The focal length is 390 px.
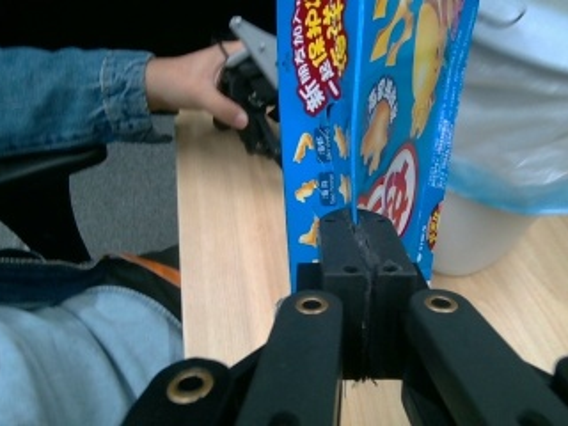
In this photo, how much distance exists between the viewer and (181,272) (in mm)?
392

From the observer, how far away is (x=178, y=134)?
0.504 m

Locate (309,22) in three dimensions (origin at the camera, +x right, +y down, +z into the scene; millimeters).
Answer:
(7, -50, 100)

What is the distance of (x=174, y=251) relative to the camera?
49.8 centimetres

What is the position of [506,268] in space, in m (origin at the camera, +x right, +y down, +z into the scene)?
(0.225, 0.057, 0.370)

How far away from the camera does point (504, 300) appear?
0.352m

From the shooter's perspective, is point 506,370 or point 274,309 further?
point 274,309

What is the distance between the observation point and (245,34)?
353 mm

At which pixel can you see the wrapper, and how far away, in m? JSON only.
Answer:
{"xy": [377, 134], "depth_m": 0.119}

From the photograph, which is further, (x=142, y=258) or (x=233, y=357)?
(x=142, y=258)

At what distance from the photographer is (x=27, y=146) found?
41.6 cm

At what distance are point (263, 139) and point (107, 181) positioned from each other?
1.063m

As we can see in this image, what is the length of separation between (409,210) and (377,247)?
0.065m

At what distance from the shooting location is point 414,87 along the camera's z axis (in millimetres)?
118

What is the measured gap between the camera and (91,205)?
1267mm

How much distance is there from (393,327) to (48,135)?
0.434 meters

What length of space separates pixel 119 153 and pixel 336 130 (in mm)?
1415

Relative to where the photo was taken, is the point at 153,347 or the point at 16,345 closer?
the point at 16,345
